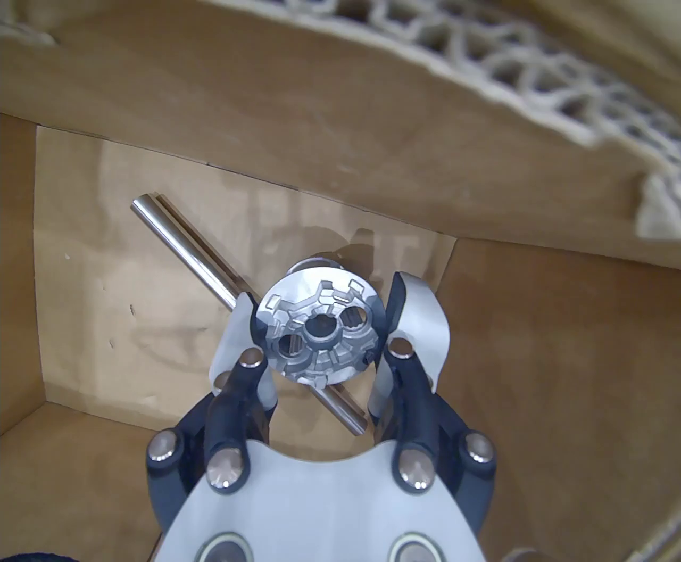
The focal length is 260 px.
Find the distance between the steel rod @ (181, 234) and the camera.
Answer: approximately 6.2 in
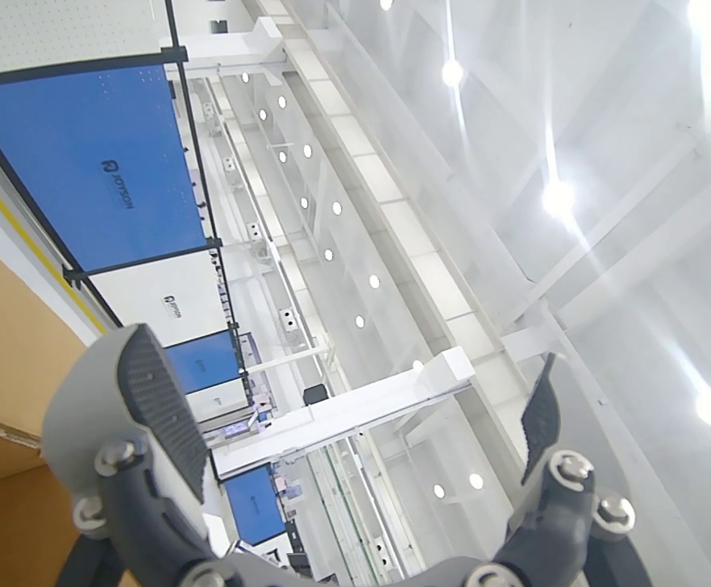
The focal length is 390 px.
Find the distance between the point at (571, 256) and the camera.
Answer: approximately 173.8 in
